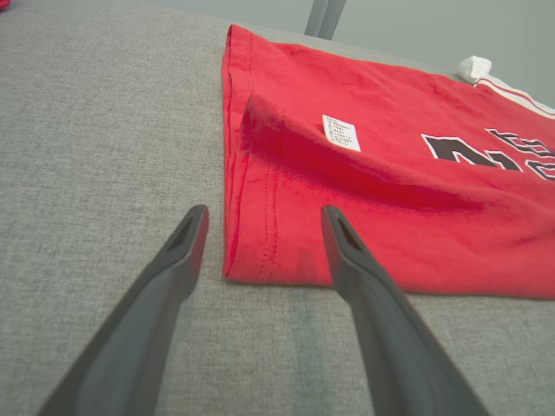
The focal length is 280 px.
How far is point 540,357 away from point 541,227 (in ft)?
0.282

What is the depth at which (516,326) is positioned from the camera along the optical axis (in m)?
0.140

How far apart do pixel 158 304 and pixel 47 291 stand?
6.1 cm

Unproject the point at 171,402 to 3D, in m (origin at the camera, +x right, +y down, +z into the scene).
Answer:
(-0.035, 0.064, 0.091)

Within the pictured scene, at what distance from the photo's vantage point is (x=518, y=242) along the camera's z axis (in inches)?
6.80

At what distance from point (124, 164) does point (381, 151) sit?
0.160m

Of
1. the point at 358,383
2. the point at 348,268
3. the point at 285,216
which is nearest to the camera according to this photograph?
the point at 348,268

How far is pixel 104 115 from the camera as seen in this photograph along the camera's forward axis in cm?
14.9

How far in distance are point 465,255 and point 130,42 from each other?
0.880 feet

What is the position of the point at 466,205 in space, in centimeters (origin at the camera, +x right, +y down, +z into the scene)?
(11.3, -0.2, 17.5)

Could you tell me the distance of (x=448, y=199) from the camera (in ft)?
0.562

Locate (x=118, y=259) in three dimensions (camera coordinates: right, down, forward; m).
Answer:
(-0.063, 0.021, 0.109)

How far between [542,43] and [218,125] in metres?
0.907

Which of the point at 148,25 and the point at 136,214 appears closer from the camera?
the point at 136,214

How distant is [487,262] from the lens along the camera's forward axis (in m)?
0.156

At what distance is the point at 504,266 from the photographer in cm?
15.7

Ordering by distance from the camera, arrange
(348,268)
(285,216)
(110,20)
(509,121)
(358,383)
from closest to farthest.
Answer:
1. (348,268)
2. (358,383)
3. (285,216)
4. (110,20)
5. (509,121)

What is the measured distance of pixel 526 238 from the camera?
6.89 inches

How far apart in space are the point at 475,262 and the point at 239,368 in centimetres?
13.2

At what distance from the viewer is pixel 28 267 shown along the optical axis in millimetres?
98

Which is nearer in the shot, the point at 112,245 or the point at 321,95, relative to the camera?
the point at 112,245

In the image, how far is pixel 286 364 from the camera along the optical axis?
106 millimetres

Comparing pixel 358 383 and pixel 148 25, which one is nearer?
pixel 358 383
